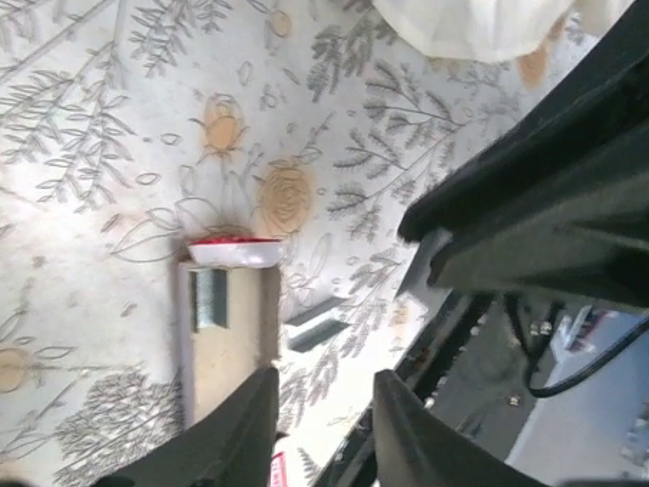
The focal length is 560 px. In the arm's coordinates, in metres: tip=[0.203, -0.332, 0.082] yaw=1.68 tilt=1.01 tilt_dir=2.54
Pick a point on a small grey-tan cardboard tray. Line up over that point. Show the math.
Small grey-tan cardboard tray: pixel (228, 328)
Spot straight below the gripper: (186, 337)
Offset right in the image ≈ 0.019 m
Offset up in the image ≈ 0.000 m
Image right, in the arm's axes = (cos(yaw), sin(yaw)) = (cos(1.68), sin(1.68)) = (-0.109, 0.994)
Image up, in the arm's axes = (-sin(yaw), cos(yaw)) = (-0.994, -0.109)
Move = offset right * image right + offset up * image up = 0.019 * (-0.109, 0.994) + 0.000 * (-0.994, -0.109) = (-0.002, 0.019) m
New position = tip + move = (0.203, -0.332) + (-0.002, 0.019) = (0.201, -0.313) m
Distance to move = sqrt((-0.002)^2 + 0.019^2) = 0.019 m
Lined up already (within 0.02 m)? 0.019 < 0.02, so yes
